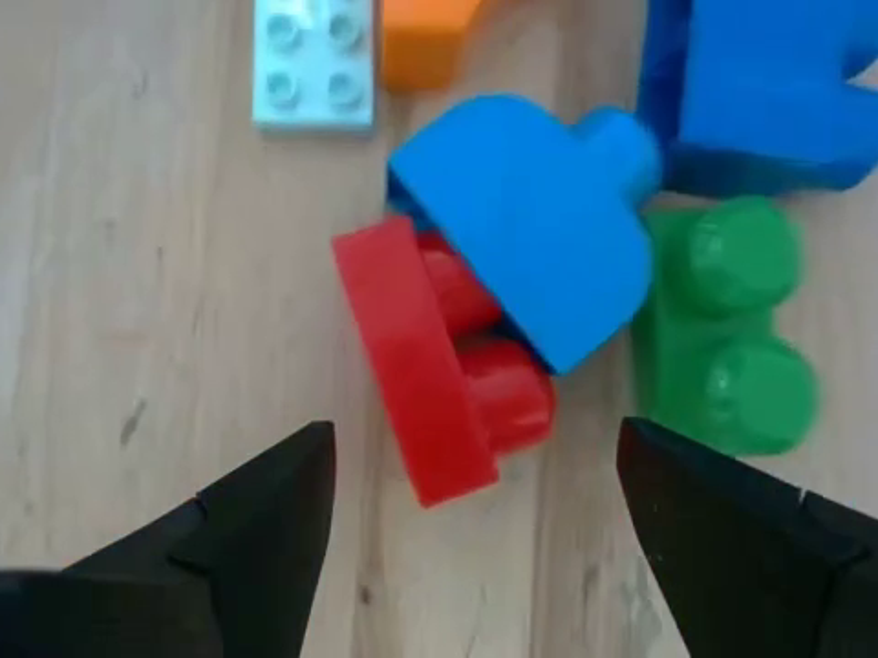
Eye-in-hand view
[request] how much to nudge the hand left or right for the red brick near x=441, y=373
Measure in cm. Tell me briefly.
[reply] I'd say 0.5 cm to the left.
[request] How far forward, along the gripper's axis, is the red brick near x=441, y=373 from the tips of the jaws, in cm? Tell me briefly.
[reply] Looks like 2.3 cm.
